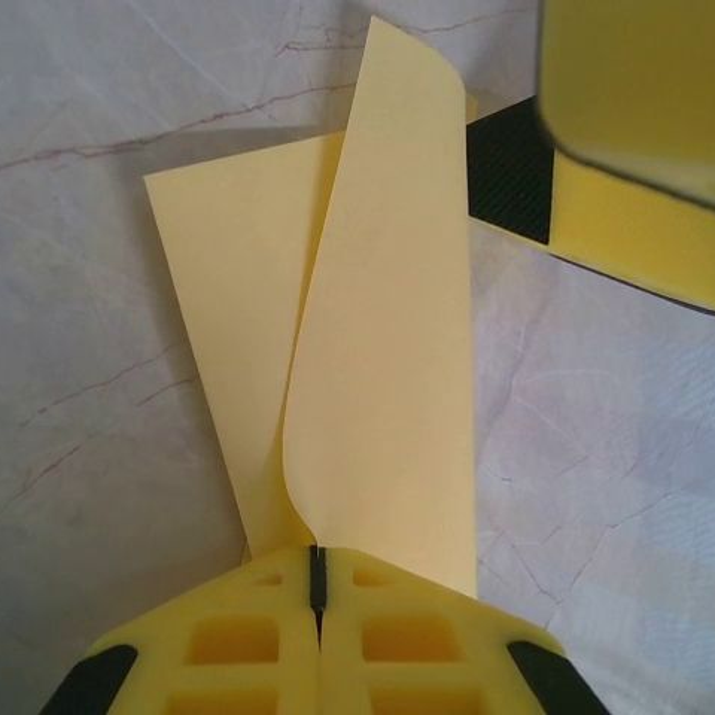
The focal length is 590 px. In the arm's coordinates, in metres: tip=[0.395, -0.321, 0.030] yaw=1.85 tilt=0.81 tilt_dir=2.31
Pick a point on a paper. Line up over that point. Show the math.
Paper: at (374, 472)
Going straight down, the gripper lands at: (284, 563)
Error right in the image ≈ 0.011 m
Error up in the image ≈ 0.016 m
Image right, in the arm's axes = (cos(yaw), sin(yaw)) = (cos(1.85), sin(1.85)) = (-0.276, 0.961)
Image up, in the arm's axes = (-sin(yaw), cos(yaw)) = (-0.961, -0.276)
Move = error right × image right + error up × image up = 0.011 × (-0.276, 0.961) + 0.016 × (-0.961, -0.276) = (-0.018, 0.006) m
Goal = tip + move = (0.395, -0.321) + (-0.018, 0.006) = (0.377, -0.315) m
Length of the move = √((-0.018)² + 0.006²) = 0.019 m
Lined up before the move (within 0.02 m)? 0.019 < 0.02, so yes
